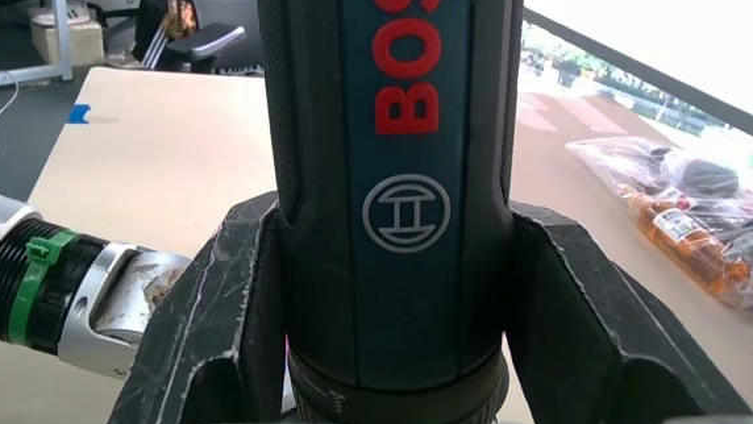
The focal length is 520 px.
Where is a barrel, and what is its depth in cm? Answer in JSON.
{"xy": [392, 102], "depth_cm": 6.3}
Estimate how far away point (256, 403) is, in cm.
6.0
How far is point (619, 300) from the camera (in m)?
0.061
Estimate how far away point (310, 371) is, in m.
0.083
